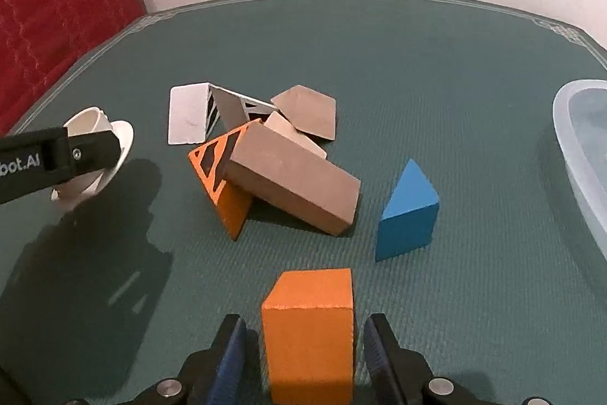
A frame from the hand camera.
I'm curious how long the brown block located at (267, 166) is. I need it in cm. Reply in plain English.
Measured along its longest side, the brown block located at (267, 166) is about 6cm.
